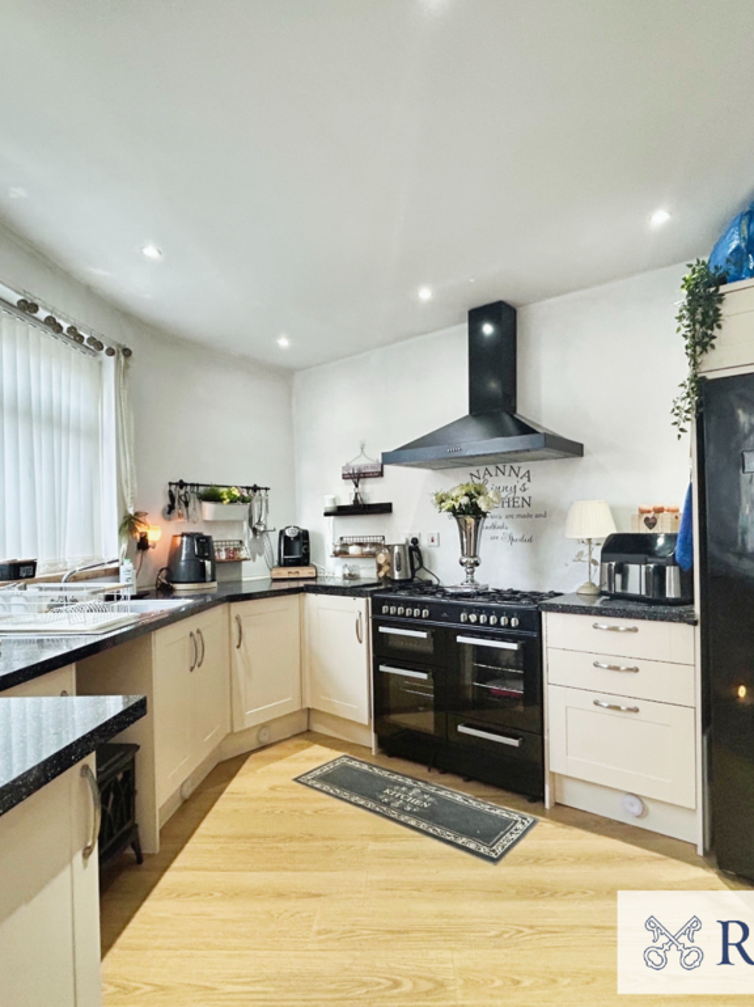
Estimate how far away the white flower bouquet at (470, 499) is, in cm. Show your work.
Edges: (433, 498), (499, 499)
Physical span ≈ 37.6 cm
Apparent span = √((499 - 433)² + (499 - 498)²) = 66 px
Focal length ≈ 530 px
Distance from the camera = focal length × physical span / apparent span = 530 × 37.6 / 66 = 301.9 cm
